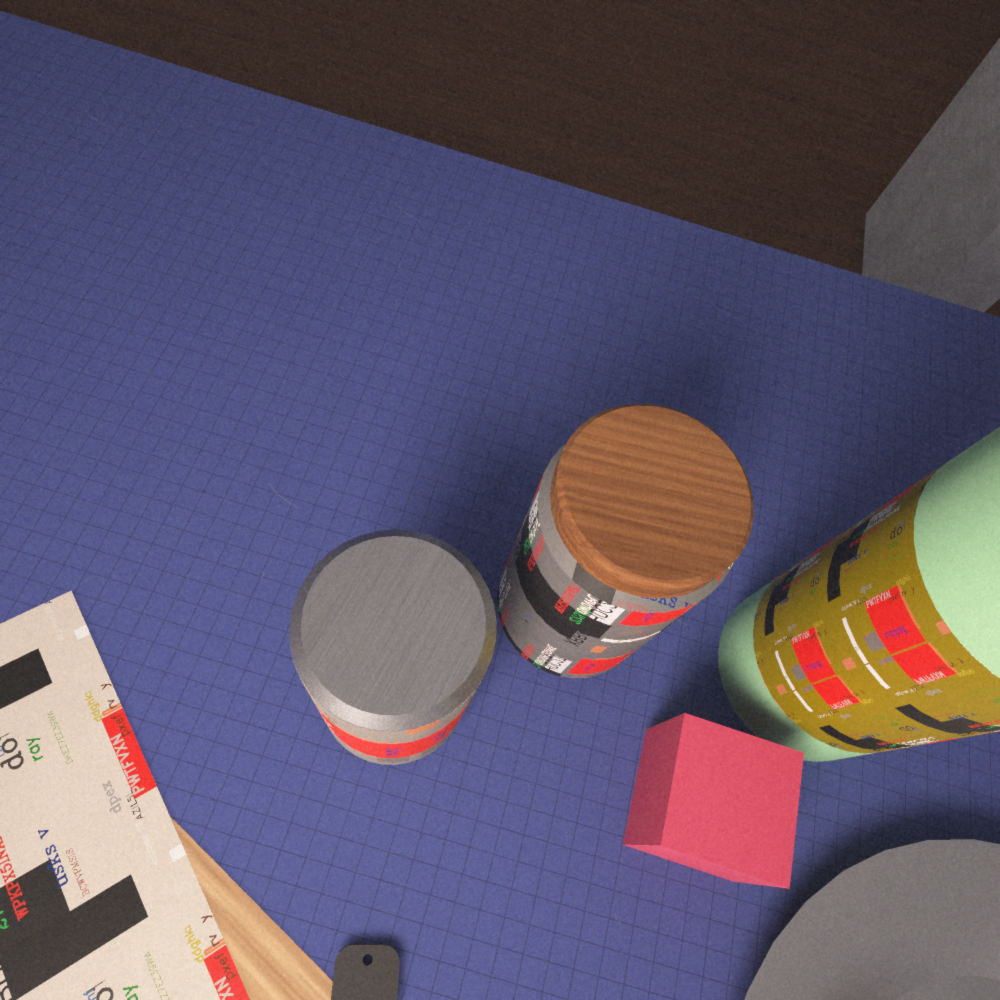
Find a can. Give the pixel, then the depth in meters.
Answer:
(392, 642), 0.230 meters

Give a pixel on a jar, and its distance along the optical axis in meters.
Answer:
(622, 538), 0.237 meters

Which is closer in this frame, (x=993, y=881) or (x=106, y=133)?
(x=993, y=881)

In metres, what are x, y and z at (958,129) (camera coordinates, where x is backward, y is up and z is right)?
(-1.217, 0.612, 0.758)

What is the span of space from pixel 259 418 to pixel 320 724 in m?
0.164

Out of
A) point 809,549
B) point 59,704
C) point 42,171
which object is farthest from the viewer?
point 42,171

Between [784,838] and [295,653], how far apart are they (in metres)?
0.204

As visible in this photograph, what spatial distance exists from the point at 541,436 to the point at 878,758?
0.769 feet

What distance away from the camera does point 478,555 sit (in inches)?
14.83

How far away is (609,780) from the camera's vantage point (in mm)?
339

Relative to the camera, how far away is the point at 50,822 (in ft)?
0.993

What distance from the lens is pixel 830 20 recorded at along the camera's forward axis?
178.0 centimetres

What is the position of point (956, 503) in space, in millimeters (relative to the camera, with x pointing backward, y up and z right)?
(-216, -1, 134)

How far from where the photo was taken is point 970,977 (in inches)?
12.62

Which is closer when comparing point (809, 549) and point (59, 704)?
point (59, 704)

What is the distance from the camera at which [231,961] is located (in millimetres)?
291

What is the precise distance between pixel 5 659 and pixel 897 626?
1.182ft

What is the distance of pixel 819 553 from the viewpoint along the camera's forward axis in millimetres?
304

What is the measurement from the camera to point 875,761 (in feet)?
1.179
